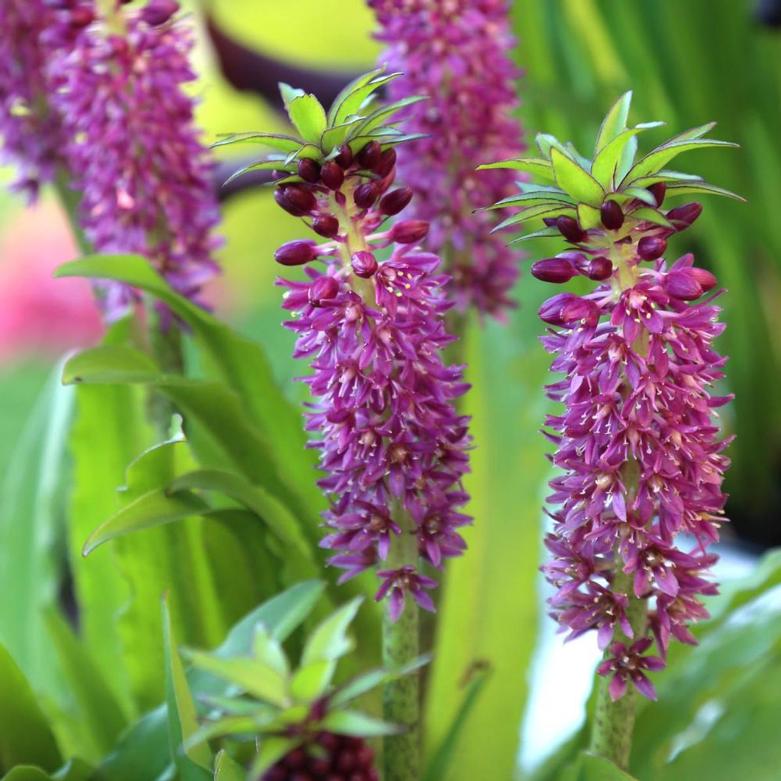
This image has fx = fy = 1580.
estimated 3D distance, the green leafy crown at (604, 176) to the dark maroon flower bud at (568, 310) (centimeters):
3.6
estimated 3D distance, the flower stalk at (628, 407) to the point at (435, 133) (centimeters):
17.8
estimated 3D distance, the point at (609, 198) to the point at (454, 155) (centimeters):
16.1
